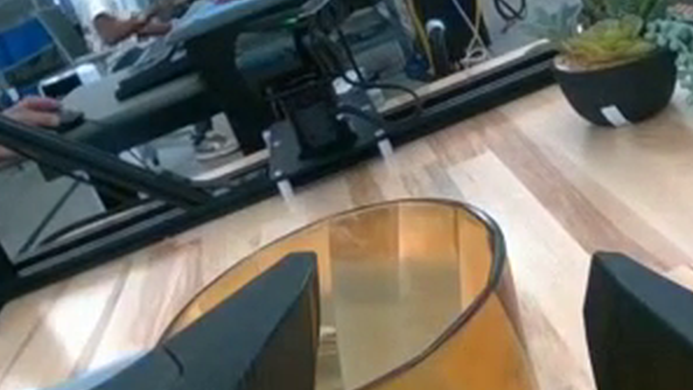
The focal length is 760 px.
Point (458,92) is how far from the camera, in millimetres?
~825 mm.
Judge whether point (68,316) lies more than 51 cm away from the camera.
Yes.
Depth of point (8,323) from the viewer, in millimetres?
~727 mm.
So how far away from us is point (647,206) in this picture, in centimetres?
~48.2 cm.
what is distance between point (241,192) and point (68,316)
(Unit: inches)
~7.9 in.
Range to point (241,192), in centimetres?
~77.7 cm.
